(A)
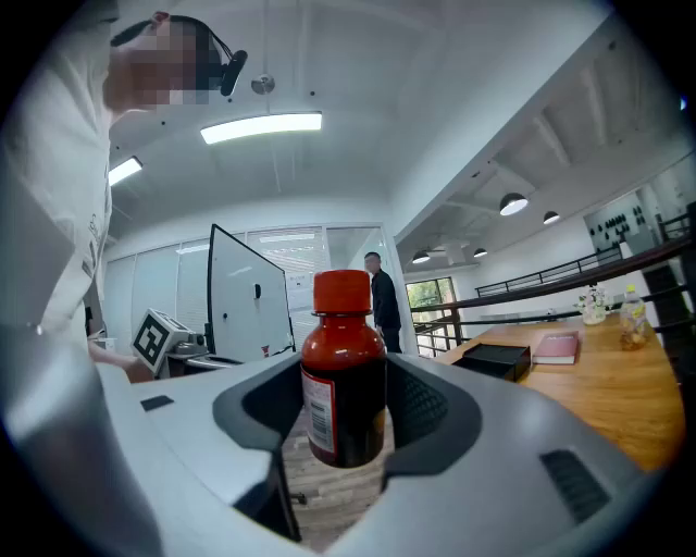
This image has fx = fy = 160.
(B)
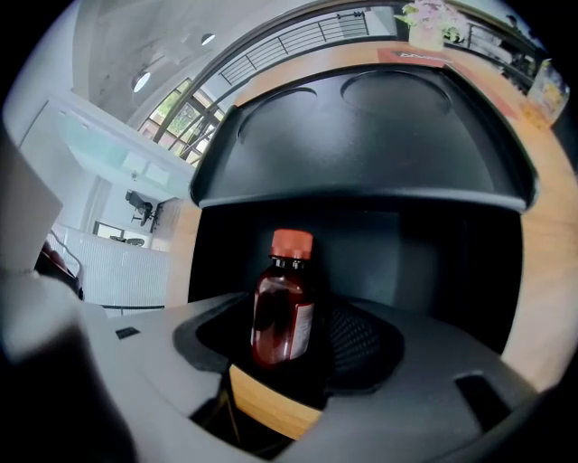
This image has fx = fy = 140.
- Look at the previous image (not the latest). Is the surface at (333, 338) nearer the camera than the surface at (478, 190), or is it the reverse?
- the surface at (333, 338)
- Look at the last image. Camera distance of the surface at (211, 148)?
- about 11.3 cm
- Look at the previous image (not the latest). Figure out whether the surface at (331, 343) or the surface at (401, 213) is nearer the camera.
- the surface at (331, 343)
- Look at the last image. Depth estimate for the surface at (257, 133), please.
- about 10.9 cm
